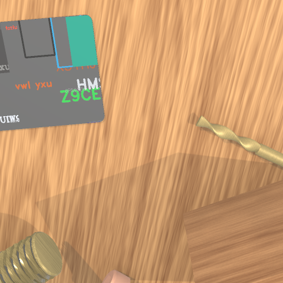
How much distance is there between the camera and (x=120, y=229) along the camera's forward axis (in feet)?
0.820

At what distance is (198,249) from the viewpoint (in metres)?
0.210

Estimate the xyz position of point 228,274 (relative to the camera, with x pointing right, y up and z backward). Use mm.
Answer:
(37, -57, -186)

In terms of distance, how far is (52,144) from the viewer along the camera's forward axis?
23.3 cm

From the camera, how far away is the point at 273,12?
8.26 inches

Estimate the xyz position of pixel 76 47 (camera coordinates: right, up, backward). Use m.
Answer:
(-0.032, 0.046, -0.215)

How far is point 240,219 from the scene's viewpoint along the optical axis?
22.0 centimetres

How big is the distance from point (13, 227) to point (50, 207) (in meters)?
0.025

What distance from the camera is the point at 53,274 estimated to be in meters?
0.224

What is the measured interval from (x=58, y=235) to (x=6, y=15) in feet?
0.400

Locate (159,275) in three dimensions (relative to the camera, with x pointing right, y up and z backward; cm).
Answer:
(1.1, -8.0, -26.1)

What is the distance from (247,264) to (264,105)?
8.4 centimetres

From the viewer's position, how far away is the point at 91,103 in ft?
0.737

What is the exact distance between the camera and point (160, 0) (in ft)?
0.683

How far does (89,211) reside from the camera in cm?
24.6
